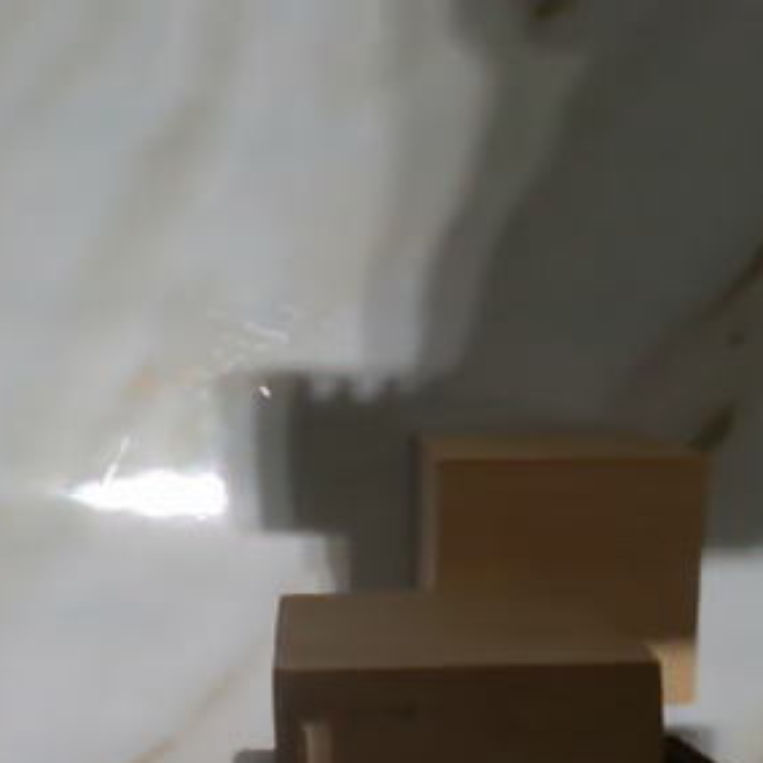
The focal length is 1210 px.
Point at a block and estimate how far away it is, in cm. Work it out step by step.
Pixel: (471, 702)
Endpoints: (278, 725), (662, 725)
Span in the image = 662 - 278 = 384 px
Physical span ≈ 5.0 cm
Distance from the camera = focal length · physical span / span in the image = 1210 · 5.0 / 384 = 15.8 cm
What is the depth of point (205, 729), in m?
0.348
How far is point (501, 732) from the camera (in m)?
0.160
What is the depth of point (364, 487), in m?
0.335
